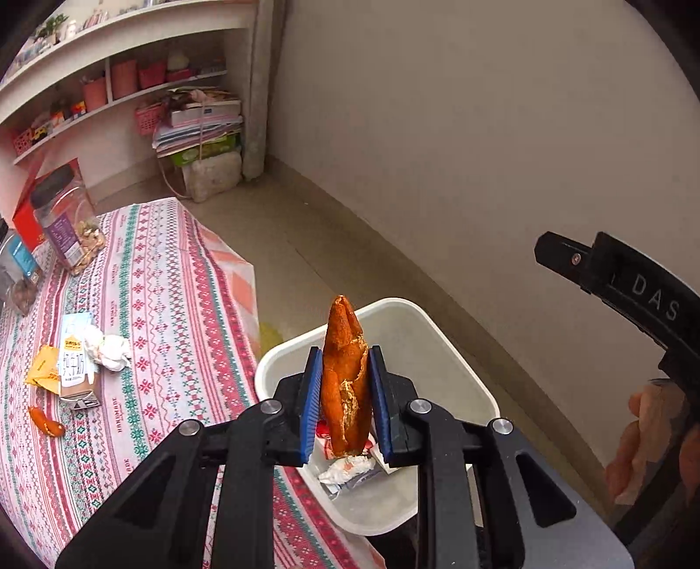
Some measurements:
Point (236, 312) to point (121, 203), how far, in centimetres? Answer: 103.8 cm
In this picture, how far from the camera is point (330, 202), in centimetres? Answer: 80.1 cm
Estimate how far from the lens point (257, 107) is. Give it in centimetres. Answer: 71.4 cm
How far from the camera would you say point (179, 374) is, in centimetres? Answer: 23.5 cm
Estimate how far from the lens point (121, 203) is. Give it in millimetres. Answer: 803 mm
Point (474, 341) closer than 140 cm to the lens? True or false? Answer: True
